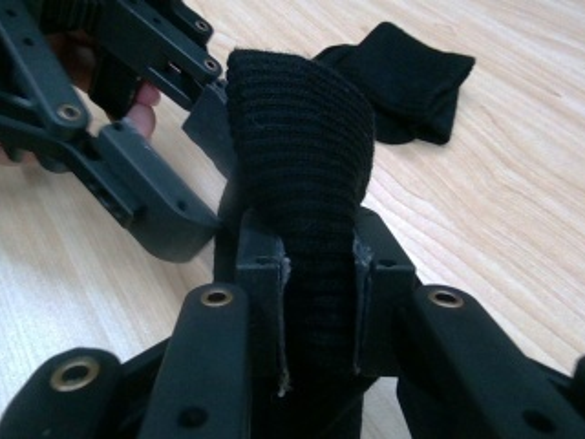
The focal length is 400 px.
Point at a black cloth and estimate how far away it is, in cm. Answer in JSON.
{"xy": [410, 77], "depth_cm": 24.7}
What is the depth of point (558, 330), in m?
0.185
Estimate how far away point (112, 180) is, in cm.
12.7
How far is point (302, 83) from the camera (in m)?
0.083
